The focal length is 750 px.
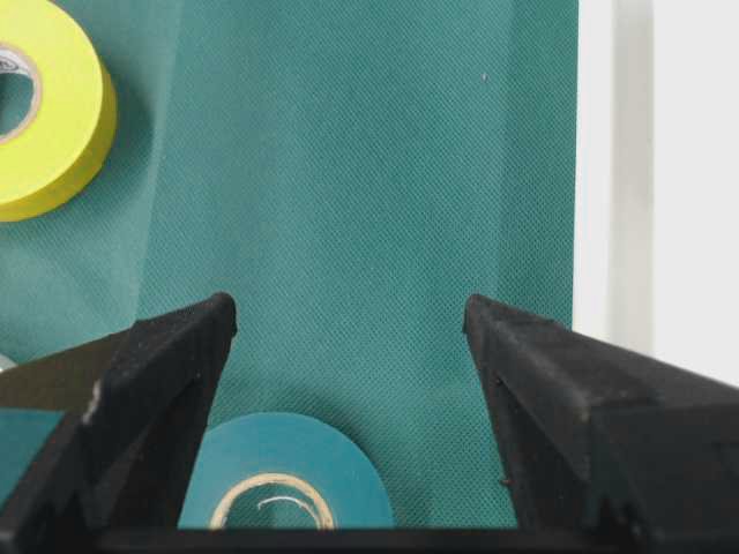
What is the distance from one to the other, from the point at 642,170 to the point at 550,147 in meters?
0.033

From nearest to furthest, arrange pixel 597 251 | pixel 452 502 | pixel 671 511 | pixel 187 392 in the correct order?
1. pixel 671 511
2. pixel 187 392
3. pixel 597 251
4. pixel 452 502

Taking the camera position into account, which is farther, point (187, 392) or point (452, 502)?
point (452, 502)

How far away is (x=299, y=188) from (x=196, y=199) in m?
0.035

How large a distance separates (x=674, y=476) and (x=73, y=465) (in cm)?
6.7

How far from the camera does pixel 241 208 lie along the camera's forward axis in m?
0.252

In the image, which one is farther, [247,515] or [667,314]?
[667,314]

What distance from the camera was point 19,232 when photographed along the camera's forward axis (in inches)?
9.68

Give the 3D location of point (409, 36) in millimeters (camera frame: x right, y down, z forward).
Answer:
(16, -89, 267)

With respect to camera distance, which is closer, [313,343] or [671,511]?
[671,511]

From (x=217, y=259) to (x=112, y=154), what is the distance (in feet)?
0.167

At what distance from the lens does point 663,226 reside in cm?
25.9

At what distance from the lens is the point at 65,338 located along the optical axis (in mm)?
241

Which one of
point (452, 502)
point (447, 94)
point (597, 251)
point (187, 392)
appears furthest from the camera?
point (447, 94)

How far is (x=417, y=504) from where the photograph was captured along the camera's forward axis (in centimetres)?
23.9

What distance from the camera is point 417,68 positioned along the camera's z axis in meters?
0.265

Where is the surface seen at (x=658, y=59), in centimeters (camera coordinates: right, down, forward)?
(10.6, -8.2, 26.9)

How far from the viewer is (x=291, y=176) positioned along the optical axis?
25.5 centimetres

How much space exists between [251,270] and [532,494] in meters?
0.149

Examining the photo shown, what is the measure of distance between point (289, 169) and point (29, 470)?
187mm

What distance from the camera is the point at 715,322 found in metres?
0.254

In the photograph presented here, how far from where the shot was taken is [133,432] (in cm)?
10.6

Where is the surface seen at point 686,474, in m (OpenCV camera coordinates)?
(0.034, 0.020, 0.078)
